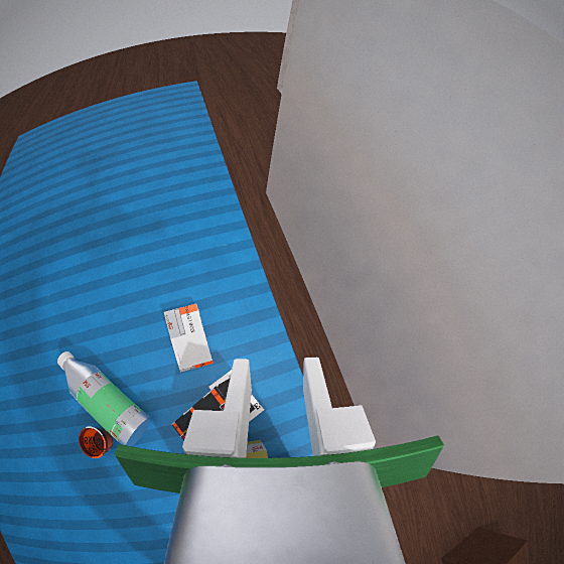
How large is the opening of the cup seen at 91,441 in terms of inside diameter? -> 2 inches
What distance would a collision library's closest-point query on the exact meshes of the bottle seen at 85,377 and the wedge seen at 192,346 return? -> 3 inches
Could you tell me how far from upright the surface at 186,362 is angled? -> 74 deg
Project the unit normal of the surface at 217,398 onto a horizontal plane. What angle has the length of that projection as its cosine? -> 52 deg
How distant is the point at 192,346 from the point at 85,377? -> 7 inches
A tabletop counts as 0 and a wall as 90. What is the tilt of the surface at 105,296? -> 0 deg
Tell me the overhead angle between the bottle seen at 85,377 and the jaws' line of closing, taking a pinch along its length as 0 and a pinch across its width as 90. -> 34 deg
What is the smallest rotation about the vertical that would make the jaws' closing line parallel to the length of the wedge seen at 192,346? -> 72 deg
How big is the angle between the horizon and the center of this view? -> 64 deg
